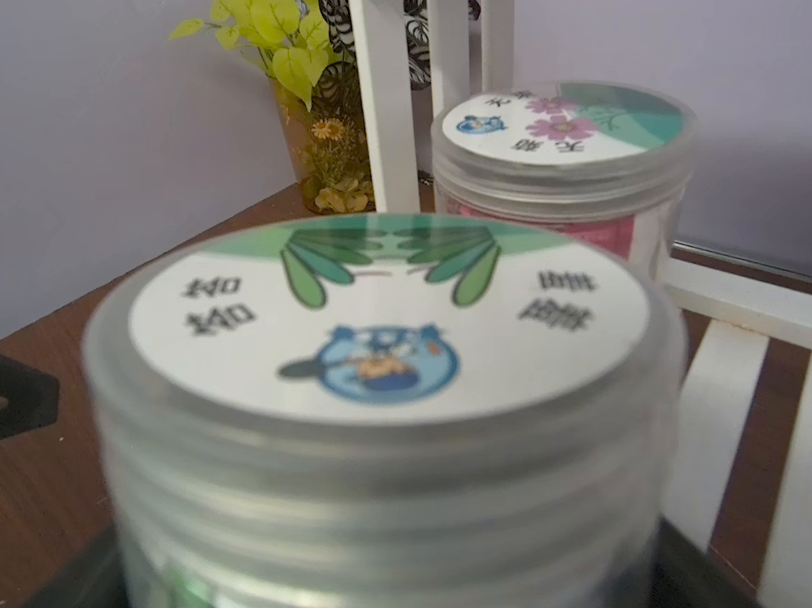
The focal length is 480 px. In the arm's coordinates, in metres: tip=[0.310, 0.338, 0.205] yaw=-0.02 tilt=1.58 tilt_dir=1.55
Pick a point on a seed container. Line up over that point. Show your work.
Seed container: pixel (388, 321)
Where the gripper would land: (395, 519)
Gap right in the picture ≈ 0.006 m
Gap up in the picture ≈ -0.008 m, ignoring height (the point only appears above the landing spot because of the viewpoint)
Picture right, in the arm's axes = (cos(yaw), sin(yaw)) = (cos(-0.02), sin(-0.02)) = (1.000, -0.020)
Picture up, in the arm's axes = (-sin(yaw), cos(yaw)) = (0.020, 1.000)
Move = gap right × picture right + gap up × picture up = 0.006 × (1.000, -0.020) + (-0.008) × (0.020, 1.000) = (0.006, -0.008) m
Target = tip + move = (0.310, 0.338) + (0.006, -0.008) = (0.316, 0.330) m
Length of the move = √(0.006² + (-0.008)²) = 0.010 m
Lined up before the move (within 0.02 m)? 0.010 < 0.02, so yes
